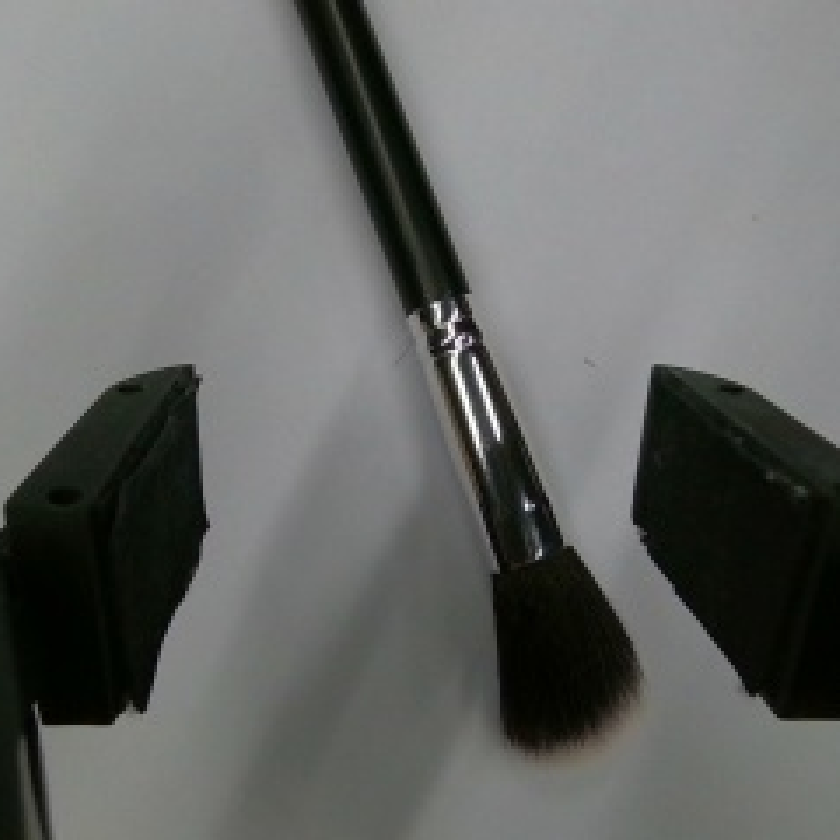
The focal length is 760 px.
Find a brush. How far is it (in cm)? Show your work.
Position in the image: (477, 421)
Edge pixels: (394, 86), (581, 735)
Size in pixels = sqrt((581 - 394)^2 + (735 - 86)^2) = 675 px
Physical size: about 11.4 cm
Depth = focal length * physical size / size in pixels = 760 * 11.4 / 675 = 12.8 cm
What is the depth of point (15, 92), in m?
0.138
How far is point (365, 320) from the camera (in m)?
0.137
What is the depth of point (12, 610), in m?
0.067
